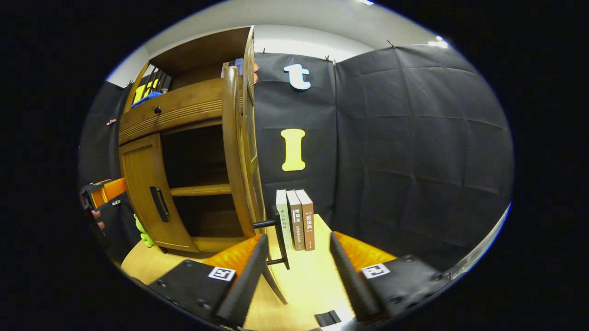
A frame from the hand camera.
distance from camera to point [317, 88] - 104.4 cm
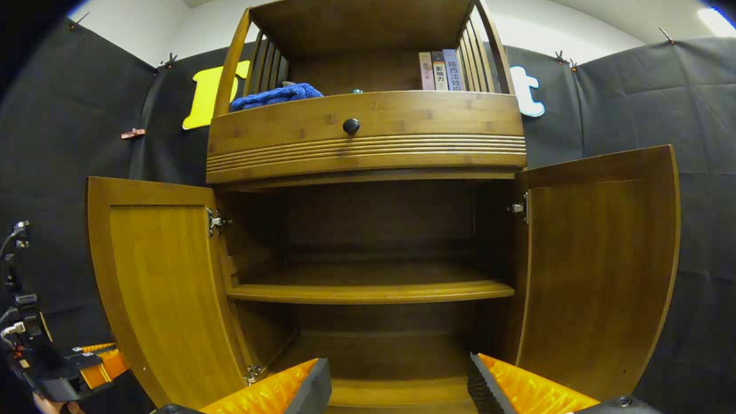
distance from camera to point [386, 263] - 77.2 cm
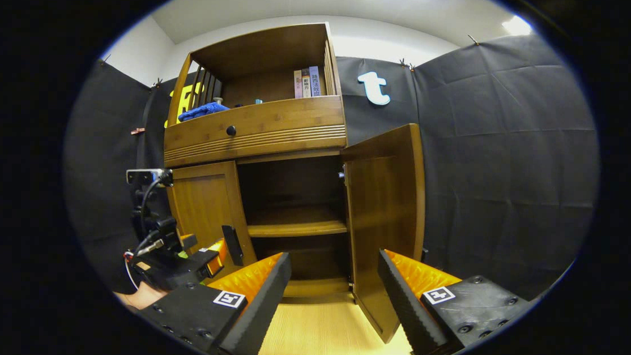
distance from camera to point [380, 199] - 24.8 cm
